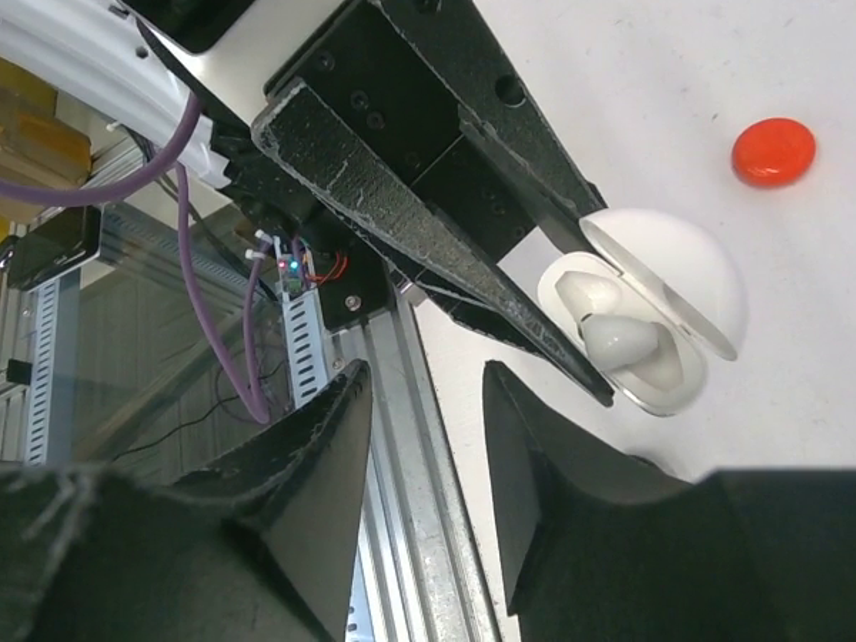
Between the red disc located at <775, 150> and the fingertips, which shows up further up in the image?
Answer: the red disc located at <775, 150>
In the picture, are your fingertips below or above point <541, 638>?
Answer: above
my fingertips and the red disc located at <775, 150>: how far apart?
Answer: 0.339 metres
